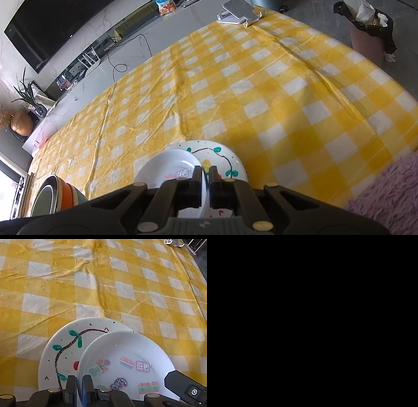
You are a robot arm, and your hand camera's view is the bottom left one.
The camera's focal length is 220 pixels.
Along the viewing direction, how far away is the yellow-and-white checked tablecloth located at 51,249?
From the lens, the yellow-and-white checked tablecloth located at 51,249 is about 12.2in away.

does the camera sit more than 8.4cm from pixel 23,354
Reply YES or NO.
YES.

